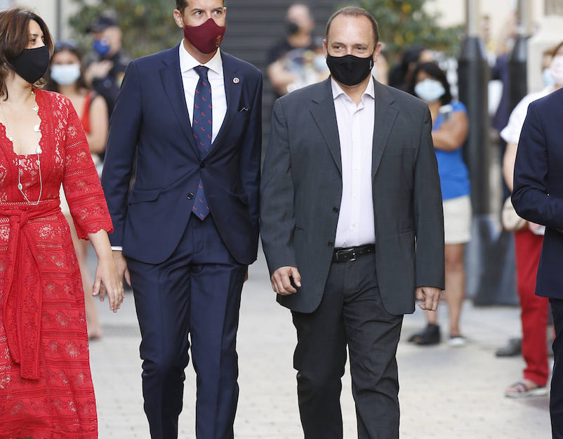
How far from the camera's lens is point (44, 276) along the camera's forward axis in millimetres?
13087

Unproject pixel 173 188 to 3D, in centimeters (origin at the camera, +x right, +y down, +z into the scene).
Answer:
(-42, -12, 1375)

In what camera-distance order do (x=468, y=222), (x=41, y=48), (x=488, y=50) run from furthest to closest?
(x=488, y=50), (x=468, y=222), (x=41, y=48)

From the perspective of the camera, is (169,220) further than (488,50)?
No

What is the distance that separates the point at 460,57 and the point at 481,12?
21.3 m

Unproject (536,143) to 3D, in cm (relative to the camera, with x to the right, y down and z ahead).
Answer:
(102, -30, 1409)

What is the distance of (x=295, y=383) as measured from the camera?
21.8 meters

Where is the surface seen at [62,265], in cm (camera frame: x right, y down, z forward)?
(-81, 17, 1317)

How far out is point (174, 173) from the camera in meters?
13.8

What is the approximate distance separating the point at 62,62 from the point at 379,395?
1141 cm

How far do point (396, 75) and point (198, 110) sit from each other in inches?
599

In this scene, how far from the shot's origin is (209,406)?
44.9 ft

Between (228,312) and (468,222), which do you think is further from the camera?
(468,222)

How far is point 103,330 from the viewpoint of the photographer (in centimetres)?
2667

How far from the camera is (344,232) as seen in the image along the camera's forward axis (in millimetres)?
13828

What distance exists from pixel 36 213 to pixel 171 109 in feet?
2.97

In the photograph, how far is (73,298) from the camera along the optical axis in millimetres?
13257

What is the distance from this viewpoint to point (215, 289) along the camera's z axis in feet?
45.4

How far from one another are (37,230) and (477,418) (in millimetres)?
6237

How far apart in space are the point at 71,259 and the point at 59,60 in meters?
11.9

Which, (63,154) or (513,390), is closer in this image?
(63,154)

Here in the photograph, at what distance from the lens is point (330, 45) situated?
13782 mm

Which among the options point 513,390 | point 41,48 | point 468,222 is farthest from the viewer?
point 468,222
